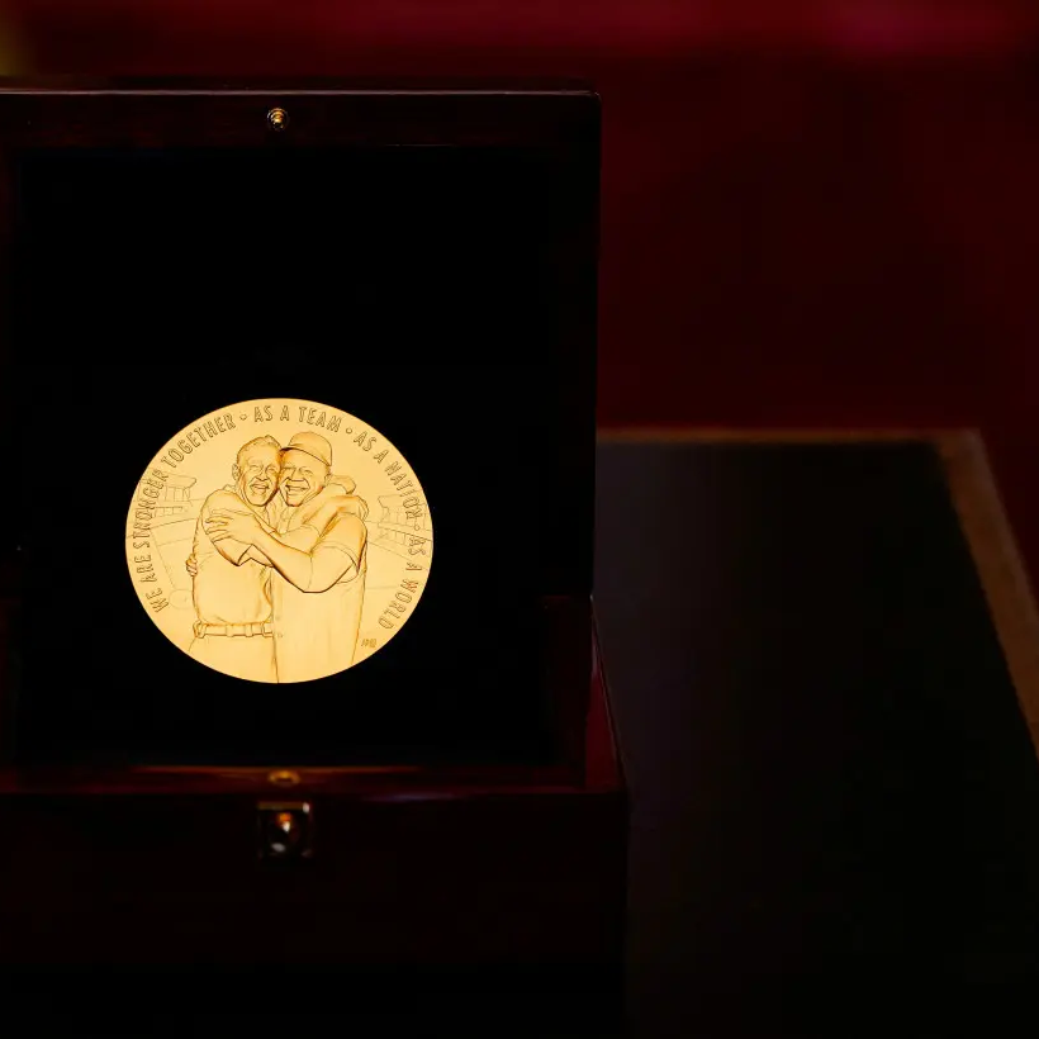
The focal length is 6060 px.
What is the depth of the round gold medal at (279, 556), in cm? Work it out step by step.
Endpoints: (126, 539), (434, 539)
Actual size ≈ 8.0 cm
Size in the image = 434 - 126 = 308 px
Depth = focal length · actual size / size in the image = 6060 · 8.0 / 308 = 157.4 cm
